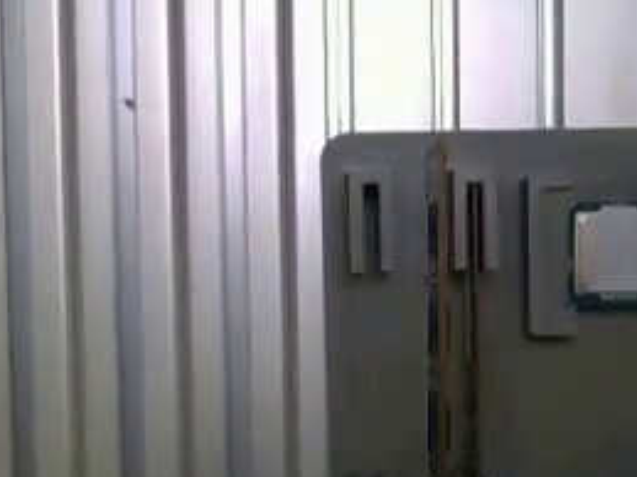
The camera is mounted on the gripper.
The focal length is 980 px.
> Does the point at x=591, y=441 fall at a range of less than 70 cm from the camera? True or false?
True.
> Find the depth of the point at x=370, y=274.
Approx. 35.4 cm.
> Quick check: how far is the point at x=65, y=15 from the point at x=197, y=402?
Approx. 14.9 cm.
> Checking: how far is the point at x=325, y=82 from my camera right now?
Approx. 35.9 cm.
